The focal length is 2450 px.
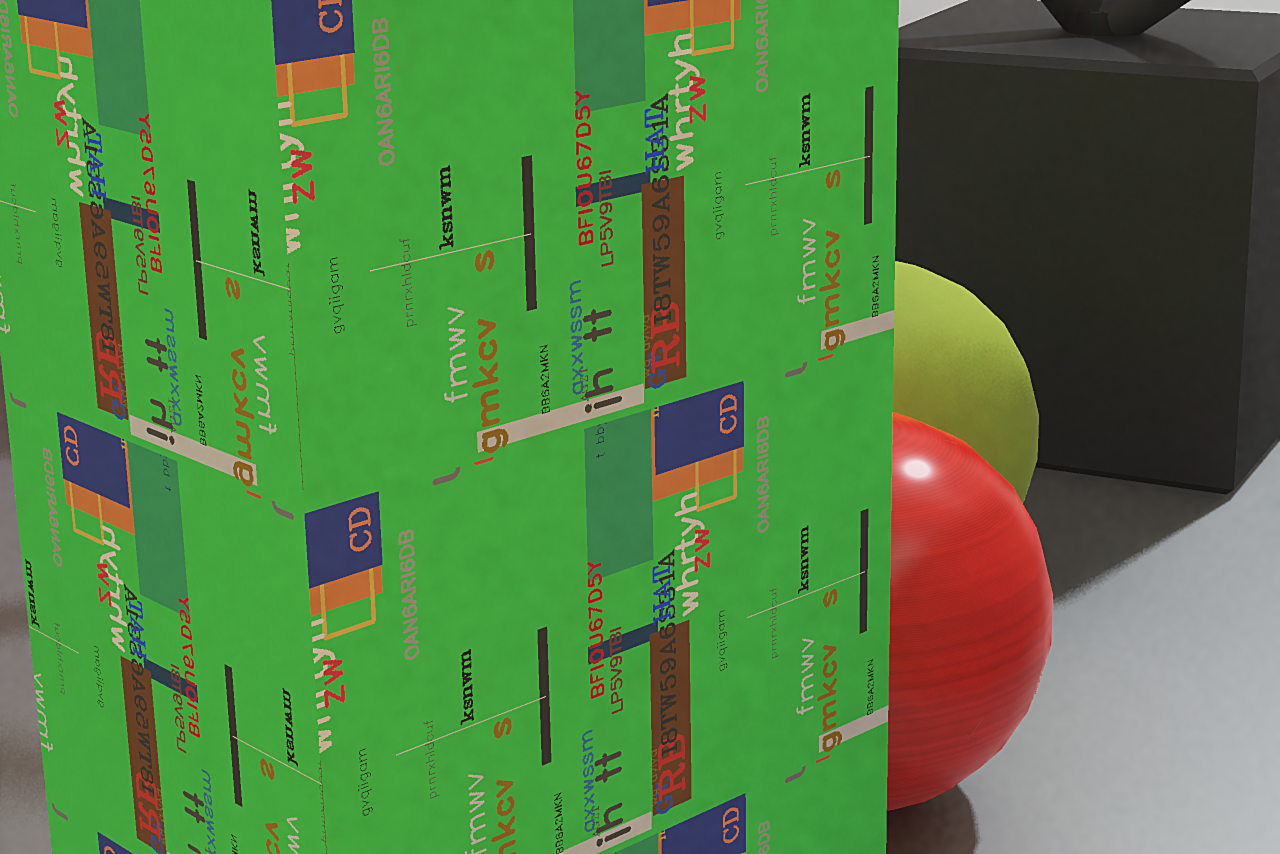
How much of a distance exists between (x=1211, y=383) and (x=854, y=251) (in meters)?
0.241

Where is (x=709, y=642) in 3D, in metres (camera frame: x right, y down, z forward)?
(0.008, 0.026, 0.292)

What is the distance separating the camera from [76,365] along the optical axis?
27.3 cm

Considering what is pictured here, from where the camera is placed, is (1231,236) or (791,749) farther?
(1231,236)

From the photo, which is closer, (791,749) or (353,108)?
(353,108)

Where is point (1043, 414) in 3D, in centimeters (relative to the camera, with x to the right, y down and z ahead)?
(8.8, -0.3, 53.5)

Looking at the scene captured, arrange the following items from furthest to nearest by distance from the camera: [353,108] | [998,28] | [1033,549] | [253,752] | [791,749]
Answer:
[998,28]
[1033,549]
[791,749]
[253,752]
[353,108]

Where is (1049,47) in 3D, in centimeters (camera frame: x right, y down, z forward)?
(8.8, -8.1, 52.5)

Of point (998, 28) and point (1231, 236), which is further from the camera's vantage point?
point (998, 28)

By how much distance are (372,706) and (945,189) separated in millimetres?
300

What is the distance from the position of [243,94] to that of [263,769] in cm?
7.4

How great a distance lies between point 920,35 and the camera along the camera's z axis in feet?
1.781

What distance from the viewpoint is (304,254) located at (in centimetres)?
23.9

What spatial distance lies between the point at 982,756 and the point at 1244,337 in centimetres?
17.1

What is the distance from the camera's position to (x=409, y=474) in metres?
0.254

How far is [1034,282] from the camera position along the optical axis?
1.731ft

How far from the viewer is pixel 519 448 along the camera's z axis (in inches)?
10.39

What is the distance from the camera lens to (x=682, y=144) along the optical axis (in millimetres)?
271

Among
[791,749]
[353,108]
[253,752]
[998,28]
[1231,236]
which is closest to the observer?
[353,108]

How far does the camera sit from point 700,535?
0.941ft

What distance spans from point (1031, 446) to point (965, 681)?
0.338 feet

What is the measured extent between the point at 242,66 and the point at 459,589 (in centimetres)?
6.2

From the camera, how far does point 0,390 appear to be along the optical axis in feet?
2.005
